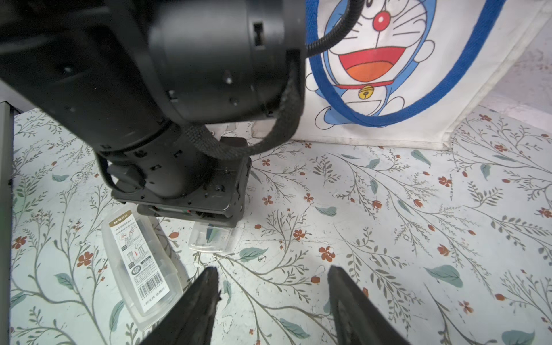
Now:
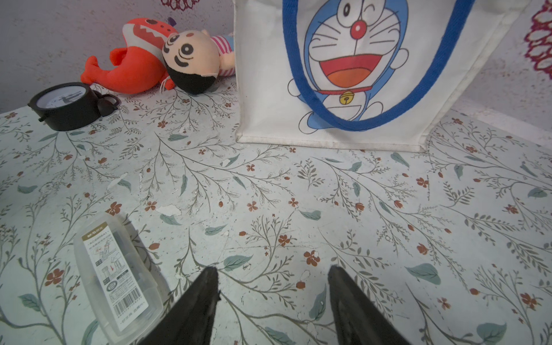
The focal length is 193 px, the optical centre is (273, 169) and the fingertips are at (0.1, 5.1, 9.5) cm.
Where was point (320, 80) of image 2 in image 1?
[339, 75]
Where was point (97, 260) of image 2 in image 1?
[123, 245]
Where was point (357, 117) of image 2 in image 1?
[376, 113]
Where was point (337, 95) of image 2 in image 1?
[356, 89]
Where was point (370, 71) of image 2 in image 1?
[392, 65]
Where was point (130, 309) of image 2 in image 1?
[153, 293]
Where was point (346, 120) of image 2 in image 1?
[365, 115]
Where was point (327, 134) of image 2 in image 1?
[344, 130]
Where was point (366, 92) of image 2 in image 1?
[387, 86]
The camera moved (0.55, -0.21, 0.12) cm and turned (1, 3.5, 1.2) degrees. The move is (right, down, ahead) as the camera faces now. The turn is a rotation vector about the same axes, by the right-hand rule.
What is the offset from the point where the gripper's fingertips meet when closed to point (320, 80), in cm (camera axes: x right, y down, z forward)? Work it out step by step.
Match in image 1: (339, 75)
Lens distortion: small
Without the rotation = (339, 75) rotated by (-1, -3.5, -1.2) degrees = (324, 80)
Parallax in x = 324 - 320 = 4 px, too small to triangulate
Depth: about 25.8 cm
Right of the camera: about 6.3 cm
Down from the camera: about -11.0 cm
From the fingertips = (right, down, depth) - fingertips = (6.3, -11.0, 25.8) - (0.1, 5.1, 9.5) = (6.2, -16.1, 16.3) cm
Between the fingers? no
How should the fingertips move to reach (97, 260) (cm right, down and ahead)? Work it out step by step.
Match in image 1: (123, 245)
Lens distortion: small
Without the rotation = (123, 245) rotated by (-1, -3.5, -1.2) degrees = (104, 256)
Parallax in x = 104 - 97 = 7 px, too small to triangulate
Depth: about 19.4 cm
Right of the camera: about -17.7 cm
Down from the camera: about 8.6 cm
From the fingertips = (right, down, depth) - fingertips = (-17.7, 8.6, 19.4) - (0.1, 5.1, 9.5) = (-17.8, 3.5, 9.9) cm
Between the fingers? no
